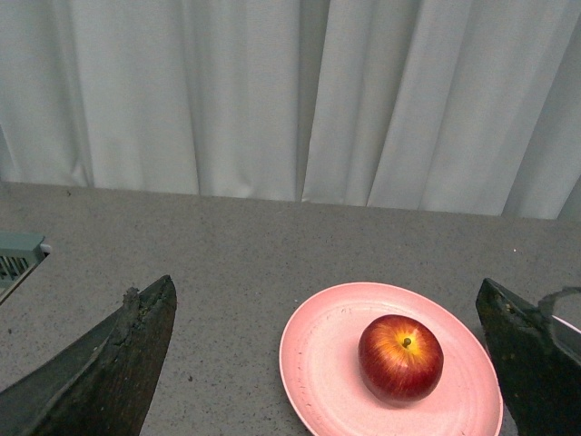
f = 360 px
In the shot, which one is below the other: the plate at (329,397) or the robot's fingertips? the plate at (329,397)
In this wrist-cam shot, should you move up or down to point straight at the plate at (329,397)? down
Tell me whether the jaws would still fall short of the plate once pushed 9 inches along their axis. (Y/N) N
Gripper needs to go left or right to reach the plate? right
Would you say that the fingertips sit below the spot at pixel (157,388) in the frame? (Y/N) N
